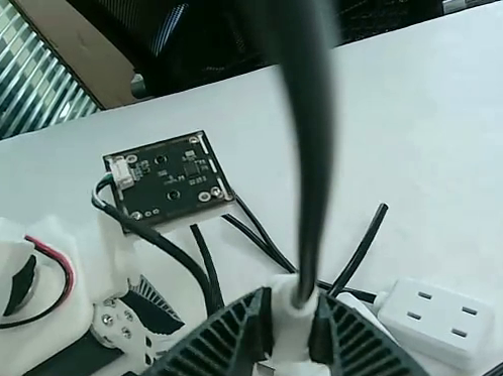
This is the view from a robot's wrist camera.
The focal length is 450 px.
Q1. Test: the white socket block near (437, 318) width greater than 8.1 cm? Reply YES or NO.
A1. NO

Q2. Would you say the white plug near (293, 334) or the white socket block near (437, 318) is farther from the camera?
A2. The white socket block

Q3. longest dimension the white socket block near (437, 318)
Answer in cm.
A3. Approx. 6 cm

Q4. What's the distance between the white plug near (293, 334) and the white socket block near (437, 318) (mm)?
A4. Approx. 105 mm

